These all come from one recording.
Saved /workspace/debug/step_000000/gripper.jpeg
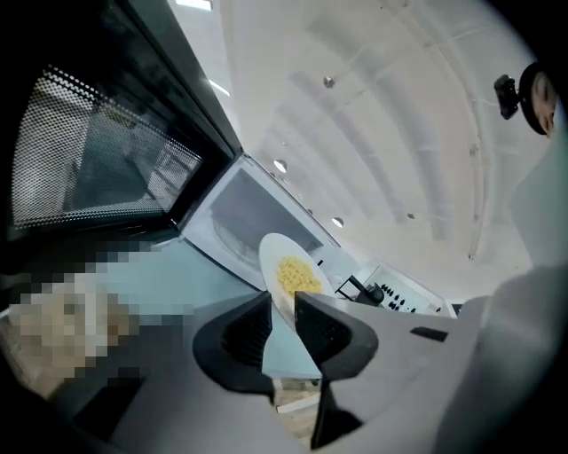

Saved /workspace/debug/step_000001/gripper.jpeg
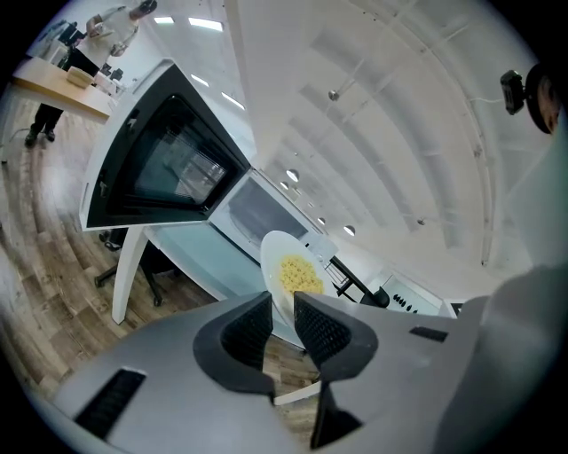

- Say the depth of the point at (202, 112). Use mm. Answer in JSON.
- {"estimate_mm": 145}
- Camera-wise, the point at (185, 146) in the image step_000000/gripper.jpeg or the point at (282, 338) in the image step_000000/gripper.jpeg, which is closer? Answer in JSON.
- {"estimate": "point at (185, 146) in the image step_000000/gripper.jpeg"}
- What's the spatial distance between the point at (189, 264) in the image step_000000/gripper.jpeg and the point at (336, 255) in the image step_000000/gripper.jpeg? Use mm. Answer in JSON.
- {"estimate_mm": 362}
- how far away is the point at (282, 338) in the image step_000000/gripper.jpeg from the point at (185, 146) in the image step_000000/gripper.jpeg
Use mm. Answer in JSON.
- {"estimate_mm": 418}
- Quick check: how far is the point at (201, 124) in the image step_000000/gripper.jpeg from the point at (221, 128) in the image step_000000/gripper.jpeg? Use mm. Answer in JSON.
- {"estimate_mm": 31}
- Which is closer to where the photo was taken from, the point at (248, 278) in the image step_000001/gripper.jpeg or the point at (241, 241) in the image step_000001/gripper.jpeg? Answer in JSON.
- {"estimate": "point at (248, 278) in the image step_000001/gripper.jpeg"}
